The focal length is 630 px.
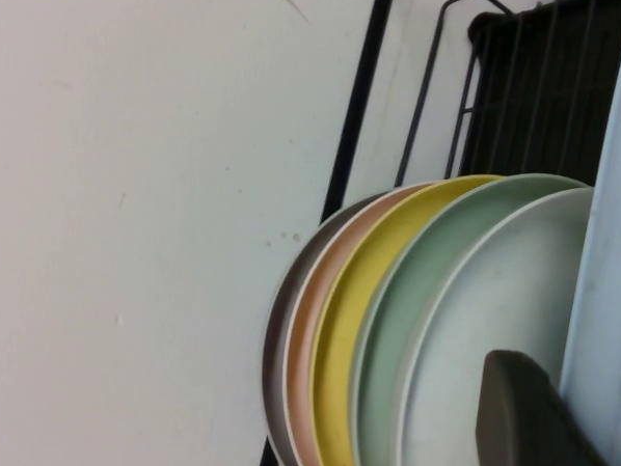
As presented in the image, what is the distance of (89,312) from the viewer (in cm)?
30.6

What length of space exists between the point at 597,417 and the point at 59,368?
0.260 meters

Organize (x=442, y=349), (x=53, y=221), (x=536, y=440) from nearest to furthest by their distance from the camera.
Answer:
1. (x=536, y=440)
2. (x=442, y=349)
3. (x=53, y=221)

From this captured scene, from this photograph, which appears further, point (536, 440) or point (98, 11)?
point (98, 11)

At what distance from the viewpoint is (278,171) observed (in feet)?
1.156

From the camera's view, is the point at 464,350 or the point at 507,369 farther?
the point at 464,350

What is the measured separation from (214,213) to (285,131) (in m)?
0.062

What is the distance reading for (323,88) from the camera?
1.195 feet

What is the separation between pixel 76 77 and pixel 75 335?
0.123 meters

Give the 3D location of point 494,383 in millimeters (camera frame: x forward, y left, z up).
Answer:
(102, -30, -25)

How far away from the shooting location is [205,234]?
0.333m

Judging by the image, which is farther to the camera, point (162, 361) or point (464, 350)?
point (162, 361)

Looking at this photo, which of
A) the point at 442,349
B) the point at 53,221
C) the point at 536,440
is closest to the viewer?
the point at 536,440

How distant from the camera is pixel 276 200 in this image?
0.352 m

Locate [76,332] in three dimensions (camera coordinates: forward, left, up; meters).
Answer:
(0.304, 0.113, -0.048)

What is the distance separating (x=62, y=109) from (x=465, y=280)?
0.657ft

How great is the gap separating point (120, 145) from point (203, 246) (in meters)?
0.066

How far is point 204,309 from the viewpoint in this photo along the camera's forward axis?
1.097 ft

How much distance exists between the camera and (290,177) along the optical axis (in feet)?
1.169

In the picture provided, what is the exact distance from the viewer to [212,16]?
1.079 ft

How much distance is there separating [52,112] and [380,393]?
19.6cm

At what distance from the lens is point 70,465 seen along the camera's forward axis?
0.998ft

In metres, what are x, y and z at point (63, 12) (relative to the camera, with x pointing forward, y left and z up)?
(0.293, 0.113, 0.101)
